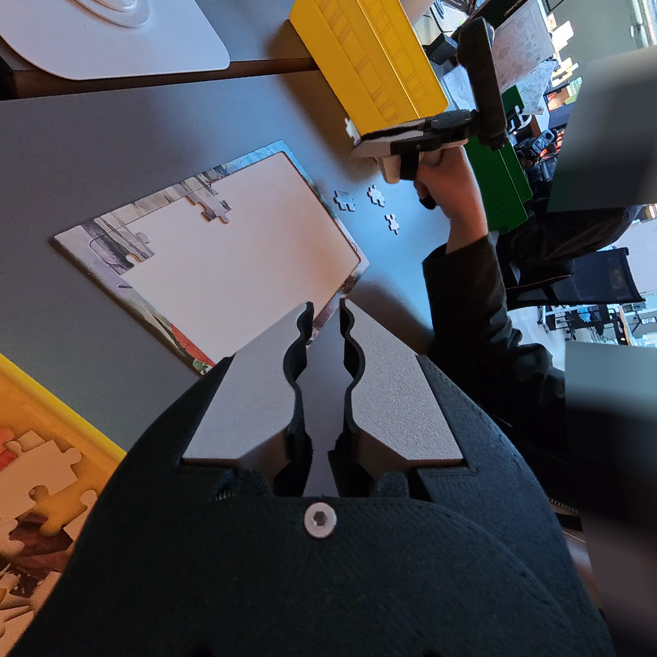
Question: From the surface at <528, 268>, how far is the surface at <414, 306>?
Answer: ~102.7 centimetres.

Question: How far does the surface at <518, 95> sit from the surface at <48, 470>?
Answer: ~188.4 centimetres.

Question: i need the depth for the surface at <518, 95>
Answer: ~125.1 centimetres.

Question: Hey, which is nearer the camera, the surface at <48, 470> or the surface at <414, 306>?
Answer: The surface at <48, 470>.

